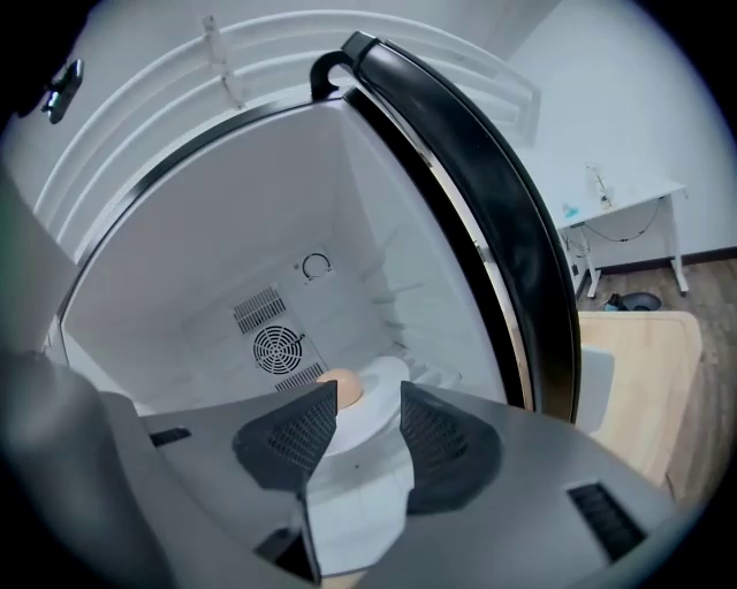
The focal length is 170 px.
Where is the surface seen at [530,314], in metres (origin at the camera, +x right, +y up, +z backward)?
(0.094, -0.010, -0.079)

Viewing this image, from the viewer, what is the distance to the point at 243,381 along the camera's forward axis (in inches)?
9.69

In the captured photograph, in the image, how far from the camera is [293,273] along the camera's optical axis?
0.275 m

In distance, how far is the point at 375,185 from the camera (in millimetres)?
109

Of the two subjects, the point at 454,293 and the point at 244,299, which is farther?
the point at 244,299

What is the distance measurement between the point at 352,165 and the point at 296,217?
11.3 cm

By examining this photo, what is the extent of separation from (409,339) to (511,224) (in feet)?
0.546

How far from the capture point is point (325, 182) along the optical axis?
0.513 ft

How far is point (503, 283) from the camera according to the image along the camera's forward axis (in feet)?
0.287

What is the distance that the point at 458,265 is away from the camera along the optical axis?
9.8cm

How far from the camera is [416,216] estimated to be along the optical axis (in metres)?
0.097

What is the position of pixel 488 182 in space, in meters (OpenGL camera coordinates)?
(0.061, 0.058, -0.068)

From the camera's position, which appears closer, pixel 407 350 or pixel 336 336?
pixel 407 350

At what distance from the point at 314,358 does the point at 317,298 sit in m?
0.099

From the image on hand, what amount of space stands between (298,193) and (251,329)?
0.732ft

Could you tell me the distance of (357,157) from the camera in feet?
0.346

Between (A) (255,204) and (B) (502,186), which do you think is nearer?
(B) (502,186)
